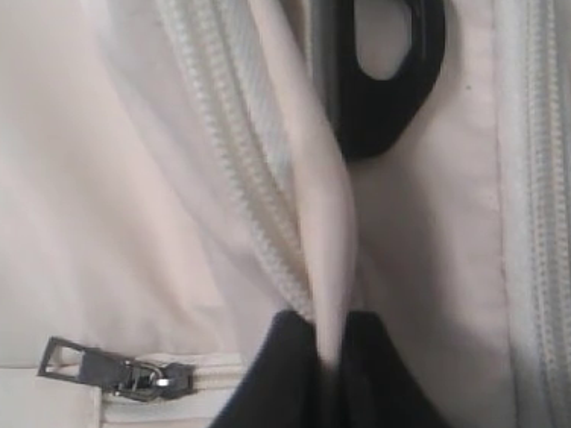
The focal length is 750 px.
(1) Which is closest to the camera between the spot at pixel <151, 38> and the spot at pixel <97, 327>?
Solution: spot at pixel <151, 38>
(2) Can you tell how much farther the camera is from the spot at pixel <526, 69> than from the spot at pixel <292, 346> in inches?
Solution: 0.8
(3) distance camera the spot at pixel <442, 62>
In inches, please.
Solution: 5.2
(4) From the spot at pixel <517, 366>, how far is the spot at pixel <526, 69> in inches?
Solution: 2.0
(5) what depth is the spot at pixel <550, 131> at
In inches, please.
Solution: 4.9
(6) How much distance lies between the spot at pixel <151, 38> and the spot at pixel <97, 327>, point to point in inches?
Solution: 4.3
(7) Camera-to-spot at pixel <517, 366> range in inches?
Solution: 5.0
